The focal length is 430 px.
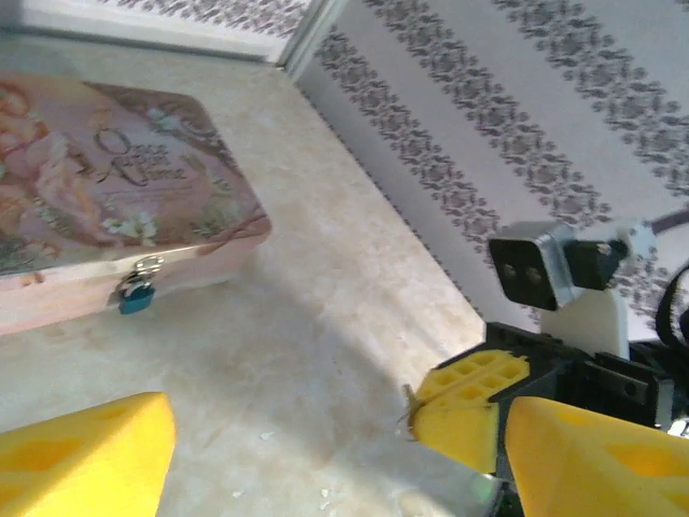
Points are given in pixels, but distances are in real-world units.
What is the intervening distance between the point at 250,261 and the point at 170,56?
35.2 centimetres

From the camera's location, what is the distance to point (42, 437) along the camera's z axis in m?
0.072

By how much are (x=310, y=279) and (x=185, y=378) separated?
0.199 meters

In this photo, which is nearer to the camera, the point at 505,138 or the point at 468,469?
the point at 468,469

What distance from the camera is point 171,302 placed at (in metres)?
0.386

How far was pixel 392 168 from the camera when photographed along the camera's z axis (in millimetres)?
783

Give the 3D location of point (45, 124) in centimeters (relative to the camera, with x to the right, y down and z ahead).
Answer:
(-21.6, -10.2, 31.0)

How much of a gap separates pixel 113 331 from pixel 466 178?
0.581 meters

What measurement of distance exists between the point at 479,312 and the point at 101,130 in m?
0.639

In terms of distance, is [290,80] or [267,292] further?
[290,80]

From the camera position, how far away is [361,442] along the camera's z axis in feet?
1.380

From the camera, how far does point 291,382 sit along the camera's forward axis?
41.2 cm

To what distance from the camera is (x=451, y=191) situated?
0.735m

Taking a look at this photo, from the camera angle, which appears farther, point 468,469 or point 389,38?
point 389,38

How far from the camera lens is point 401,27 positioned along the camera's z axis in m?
0.707

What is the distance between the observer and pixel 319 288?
51.1 centimetres

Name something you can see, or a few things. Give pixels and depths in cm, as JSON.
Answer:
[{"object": "tin", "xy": [98, 182], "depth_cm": 31.0}]

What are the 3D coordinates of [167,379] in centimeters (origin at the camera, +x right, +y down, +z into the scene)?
(-13.9, 9.6, 34.5)
